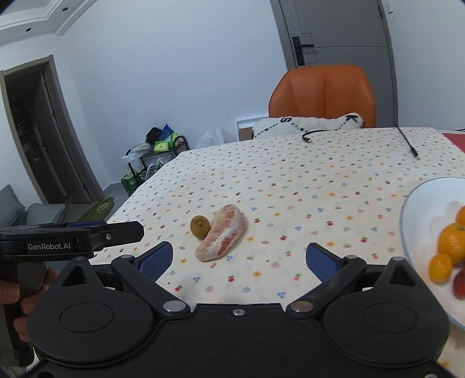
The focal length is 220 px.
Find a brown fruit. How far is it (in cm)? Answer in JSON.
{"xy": [199, 223], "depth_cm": 25.9}
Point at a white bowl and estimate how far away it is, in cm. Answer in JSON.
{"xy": [418, 230], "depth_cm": 15.7}
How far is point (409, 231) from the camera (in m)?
0.148
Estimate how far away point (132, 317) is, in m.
0.047
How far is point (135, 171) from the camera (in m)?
2.051
